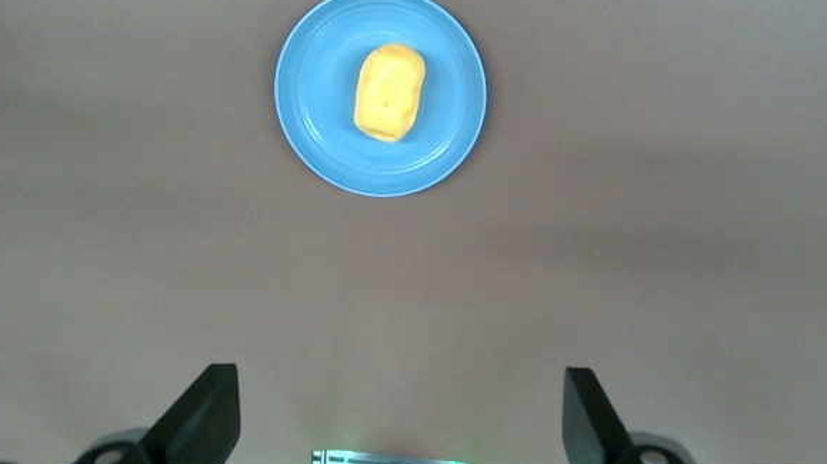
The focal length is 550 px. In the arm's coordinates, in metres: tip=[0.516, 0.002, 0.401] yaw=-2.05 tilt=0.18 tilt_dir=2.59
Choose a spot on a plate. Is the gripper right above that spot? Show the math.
Plate: at (327, 47)
Where the gripper would land: (433, 122)
Error right in the picture ≈ -0.100 m
Error up in the picture ≈ 0.073 m
Picture right, in the arm's axes = (cos(yaw), sin(yaw)) = (cos(-2.05), sin(-2.05)) = (-0.461, -0.887)
Picture up, in the arm's axes = (-sin(yaw), cos(yaw)) = (0.887, -0.461)
Move = error right * picture right + error up * picture up = -0.100 * (-0.461, -0.887) + 0.073 * (0.887, -0.461) = (0.111, 0.055) m
New position = tip + move = (0.516, 0.002) + (0.111, 0.055) = (0.627, 0.057) m
Distance to move = sqrt(0.111^2 + 0.055^2) = 0.124 m
Lined up (within 0.02 m)? 0.124 >= 0.02, so no
